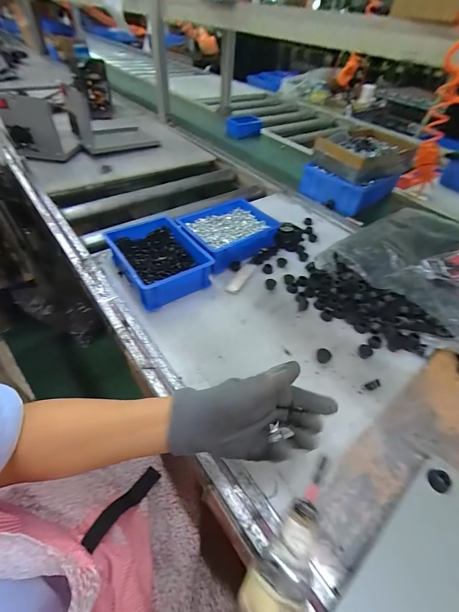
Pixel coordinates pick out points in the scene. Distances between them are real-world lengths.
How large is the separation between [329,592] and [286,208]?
33.18 inches

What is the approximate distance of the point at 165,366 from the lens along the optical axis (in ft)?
1.460

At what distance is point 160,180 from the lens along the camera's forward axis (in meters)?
0.983

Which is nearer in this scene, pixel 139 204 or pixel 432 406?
pixel 432 406

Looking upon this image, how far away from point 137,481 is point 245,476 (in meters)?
0.196

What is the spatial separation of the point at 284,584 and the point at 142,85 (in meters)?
2.323

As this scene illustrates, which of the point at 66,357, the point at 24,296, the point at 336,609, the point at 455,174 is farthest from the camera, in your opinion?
the point at 66,357

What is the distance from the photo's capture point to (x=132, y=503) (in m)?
0.394

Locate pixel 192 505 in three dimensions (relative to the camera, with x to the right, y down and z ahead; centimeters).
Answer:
(-6.1, 33.0, 46.5)

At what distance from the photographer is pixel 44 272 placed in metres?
1.294

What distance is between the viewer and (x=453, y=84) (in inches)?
16.23

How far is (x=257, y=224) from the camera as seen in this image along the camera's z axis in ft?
2.241

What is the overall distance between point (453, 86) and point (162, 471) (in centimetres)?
75.0

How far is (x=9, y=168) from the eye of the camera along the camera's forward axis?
0.869m

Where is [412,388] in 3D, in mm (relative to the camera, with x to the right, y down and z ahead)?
(289, 130, 444)

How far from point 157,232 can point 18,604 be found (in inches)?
22.34

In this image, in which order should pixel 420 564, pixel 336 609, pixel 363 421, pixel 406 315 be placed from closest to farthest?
1. pixel 336 609
2. pixel 420 564
3. pixel 363 421
4. pixel 406 315

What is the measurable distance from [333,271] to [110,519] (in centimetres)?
57.5

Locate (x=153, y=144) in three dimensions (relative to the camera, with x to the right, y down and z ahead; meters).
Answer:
(-0.308, -0.659, 1.146)

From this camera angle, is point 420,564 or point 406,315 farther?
point 406,315

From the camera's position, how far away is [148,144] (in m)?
1.136

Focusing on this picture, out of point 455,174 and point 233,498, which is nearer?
point 233,498

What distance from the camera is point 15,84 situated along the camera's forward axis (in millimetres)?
1528
